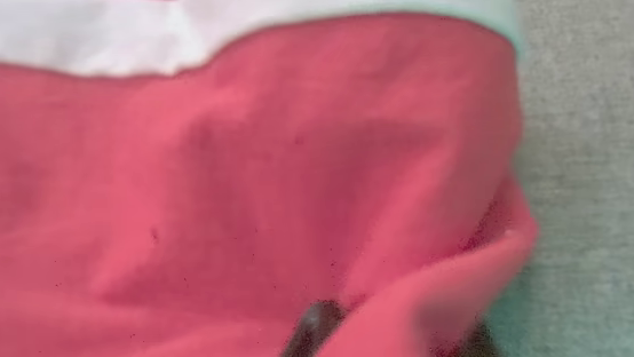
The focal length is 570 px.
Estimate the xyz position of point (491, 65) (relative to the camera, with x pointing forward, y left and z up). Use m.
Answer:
(0.101, -0.031, 0.020)

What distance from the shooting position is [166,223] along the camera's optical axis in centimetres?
10.9

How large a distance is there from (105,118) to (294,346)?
0.068 metres

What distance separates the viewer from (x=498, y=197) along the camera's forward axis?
10.3 centimetres

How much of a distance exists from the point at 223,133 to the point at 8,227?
0.166 feet

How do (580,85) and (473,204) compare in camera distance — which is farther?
(580,85)

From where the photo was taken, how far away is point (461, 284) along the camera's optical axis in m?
0.087

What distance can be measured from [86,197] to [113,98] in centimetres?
2.2

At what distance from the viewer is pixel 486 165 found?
9.8cm

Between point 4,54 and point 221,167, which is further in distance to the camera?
point 4,54

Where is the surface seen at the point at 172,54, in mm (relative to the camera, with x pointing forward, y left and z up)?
(125, 29, 25)

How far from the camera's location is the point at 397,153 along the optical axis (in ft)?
0.321

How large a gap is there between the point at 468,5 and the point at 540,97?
3.8 centimetres

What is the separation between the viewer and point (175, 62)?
12.4cm

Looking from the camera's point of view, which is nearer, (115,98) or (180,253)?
(180,253)

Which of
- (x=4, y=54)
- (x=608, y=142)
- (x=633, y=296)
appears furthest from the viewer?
(x=4, y=54)

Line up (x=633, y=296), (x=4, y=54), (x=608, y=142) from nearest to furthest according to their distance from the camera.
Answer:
1. (x=633, y=296)
2. (x=608, y=142)
3. (x=4, y=54)

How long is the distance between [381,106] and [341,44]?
0.013 meters

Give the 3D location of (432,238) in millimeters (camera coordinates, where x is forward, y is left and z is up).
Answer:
(94, -20, -10)

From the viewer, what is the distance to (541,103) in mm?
130

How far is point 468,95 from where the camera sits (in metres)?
0.098

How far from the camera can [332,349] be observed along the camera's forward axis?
8.2cm

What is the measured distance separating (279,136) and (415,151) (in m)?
0.024
